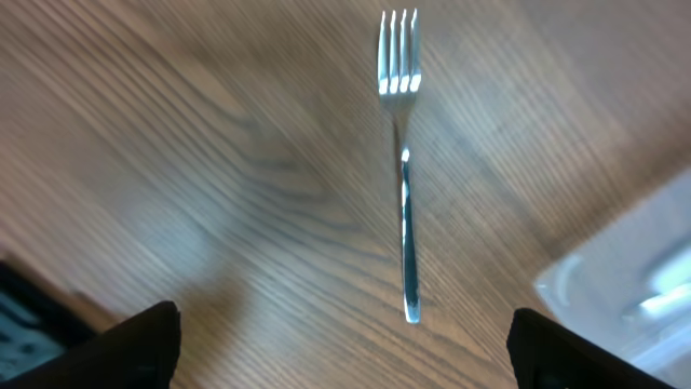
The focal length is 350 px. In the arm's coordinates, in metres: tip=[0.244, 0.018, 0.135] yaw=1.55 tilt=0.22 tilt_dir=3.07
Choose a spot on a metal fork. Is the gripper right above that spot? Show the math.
Metal fork: at (400, 74)
Spot straight below the gripper: (342, 194)
Offset right in the picture ~ 0.034 m
Offset up in the picture ~ 0.077 m
Picture right, in the arm's axes = (cos(yaw), sin(yaw)) = (cos(1.55), sin(1.55)) = (0.021, 1.000)
Picture up, in the arm's axes = (-sin(yaw), cos(yaw)) = (-1.000, 0.021)
Move = offset right * picture right + offset up * picture up = 0.034 * (0.021, 1.000) + 0.077 * (-1.000, 0.021) = (-0.076, 0.036) m
New position = tip + move = (0.244, 0.018) + (-0.076, 0.036) = (0.168, 0.054) m
Length of the move = sqrt((-0.076)**2 + 0.036**2) = 0.084 m
Lined up (within 0.02 m)? 0.084 >= 0.02, so no
